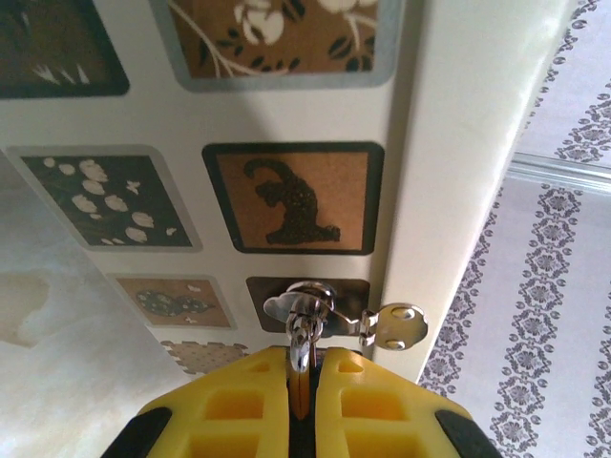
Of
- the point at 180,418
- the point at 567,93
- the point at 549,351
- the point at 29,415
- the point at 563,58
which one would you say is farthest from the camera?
the point at 549,351

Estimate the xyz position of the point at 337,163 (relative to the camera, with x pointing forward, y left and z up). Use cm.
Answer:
(6.1, -0.6, 1.1)

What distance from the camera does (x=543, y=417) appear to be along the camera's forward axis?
0.613 meters

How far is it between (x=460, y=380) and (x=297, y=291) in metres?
0.686

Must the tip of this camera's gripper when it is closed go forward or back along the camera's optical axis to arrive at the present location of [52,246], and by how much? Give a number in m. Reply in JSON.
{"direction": "forward", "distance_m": 0.042}

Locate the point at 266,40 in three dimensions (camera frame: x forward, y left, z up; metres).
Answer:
(0.048, 0.004, 0.025)

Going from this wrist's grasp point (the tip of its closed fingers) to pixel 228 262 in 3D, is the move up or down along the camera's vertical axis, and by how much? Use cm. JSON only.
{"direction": "up", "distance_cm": 2.7}

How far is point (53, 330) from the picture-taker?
5.73 inches

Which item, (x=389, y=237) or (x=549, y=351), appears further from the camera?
(x=549, y=351)

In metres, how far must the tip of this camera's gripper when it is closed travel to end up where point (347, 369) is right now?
0.018

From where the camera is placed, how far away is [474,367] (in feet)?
2.159

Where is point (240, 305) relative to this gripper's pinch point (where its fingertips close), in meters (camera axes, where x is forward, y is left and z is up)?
(0.003, 0.016, 0.015)

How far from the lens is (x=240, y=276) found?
88 millimetres

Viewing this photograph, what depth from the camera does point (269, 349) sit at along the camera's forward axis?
0.090m

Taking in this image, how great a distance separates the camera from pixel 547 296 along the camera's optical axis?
66.6 cm

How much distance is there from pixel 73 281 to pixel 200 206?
0.350 feet

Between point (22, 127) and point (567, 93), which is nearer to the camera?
point (22, 127)

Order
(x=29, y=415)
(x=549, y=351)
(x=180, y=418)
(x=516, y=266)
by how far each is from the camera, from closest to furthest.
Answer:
(x=180, y=418) → (x=29, y=415) → (x=549, y=351) → (x=516, y=266)

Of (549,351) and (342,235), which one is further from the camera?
(549,351)

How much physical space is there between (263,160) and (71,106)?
3.2cm

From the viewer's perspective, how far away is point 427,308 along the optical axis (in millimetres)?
83

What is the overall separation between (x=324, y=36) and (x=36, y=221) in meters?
0.126

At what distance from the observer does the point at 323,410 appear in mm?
63

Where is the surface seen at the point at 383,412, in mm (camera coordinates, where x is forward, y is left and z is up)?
(71, -16, -34)

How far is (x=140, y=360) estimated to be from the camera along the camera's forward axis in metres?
0.201

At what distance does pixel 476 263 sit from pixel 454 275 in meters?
0.709

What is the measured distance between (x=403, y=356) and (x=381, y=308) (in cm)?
2.4
